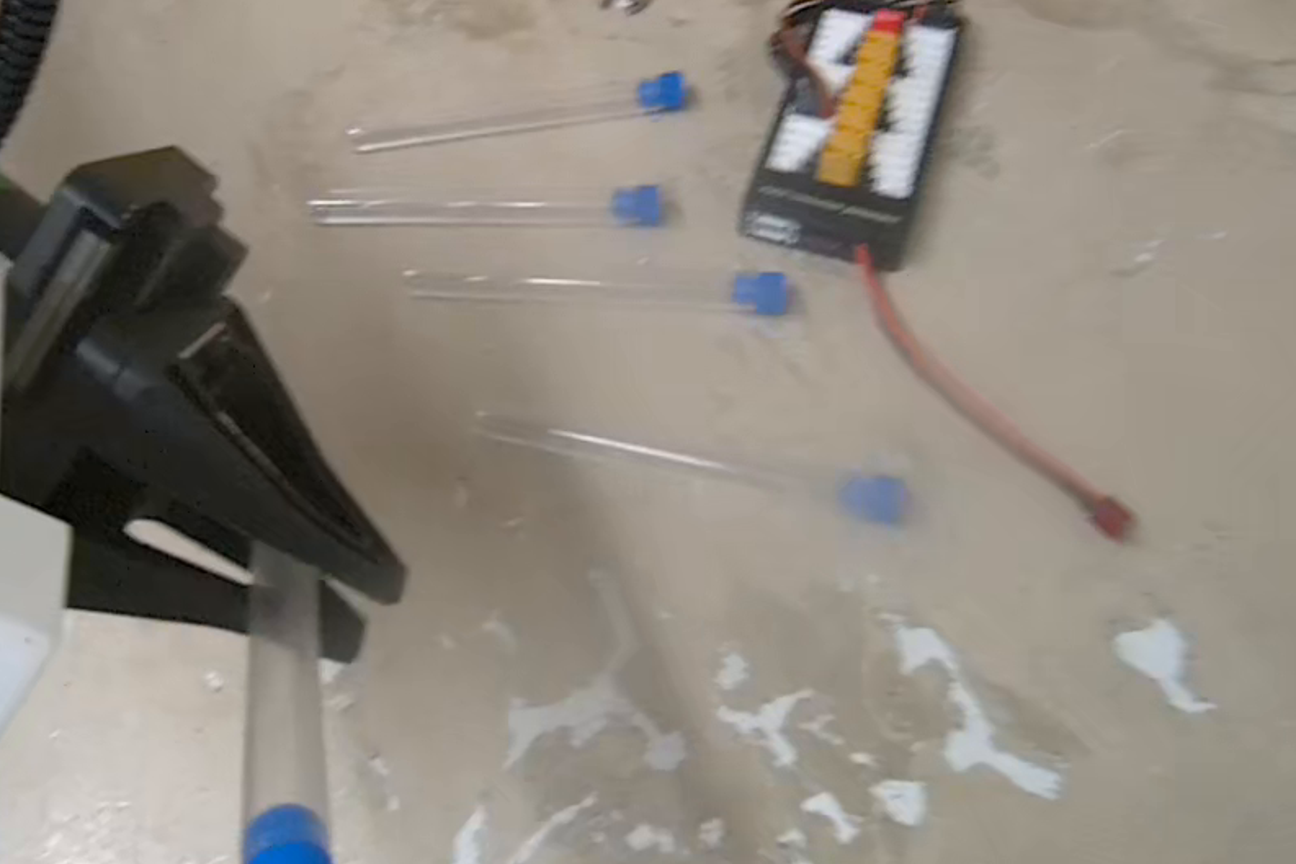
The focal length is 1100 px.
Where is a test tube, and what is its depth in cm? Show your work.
Location: (664, 92)
Edge pixels: (349, 147), (687, 88)
Size in the image = √((687 − 349)² + (147 − 88)²) = 343 px
True size ≈ 16.0 cm
Depth = focal length × true size ÷ size in the image = 1100 × 16.0 ÷ 343 = 51.3 cm
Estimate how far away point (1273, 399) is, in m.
0.40
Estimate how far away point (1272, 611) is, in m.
0.36
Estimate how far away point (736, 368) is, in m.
0.43
